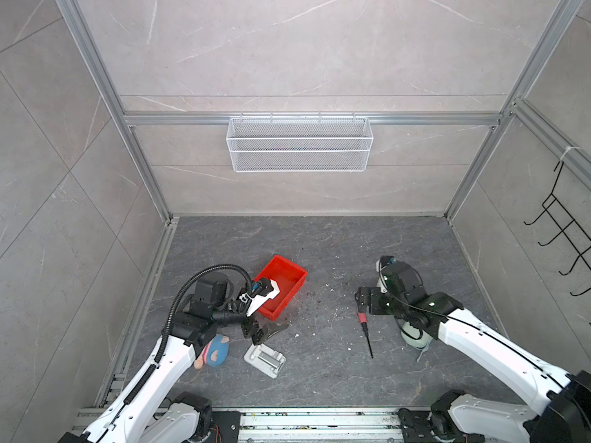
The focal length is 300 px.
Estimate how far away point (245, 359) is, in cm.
85.1
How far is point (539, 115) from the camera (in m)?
0.824
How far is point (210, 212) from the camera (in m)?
1.266
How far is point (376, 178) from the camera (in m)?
1.136
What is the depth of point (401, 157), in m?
1.071
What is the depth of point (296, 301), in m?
0.987
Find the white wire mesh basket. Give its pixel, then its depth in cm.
(277, 149), 102.5 cm
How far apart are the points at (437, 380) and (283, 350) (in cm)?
44.0
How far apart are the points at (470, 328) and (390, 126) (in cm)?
70.3
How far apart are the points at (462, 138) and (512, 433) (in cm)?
86.7
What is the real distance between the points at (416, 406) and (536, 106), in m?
0.908
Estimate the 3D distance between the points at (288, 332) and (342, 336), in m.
0.166
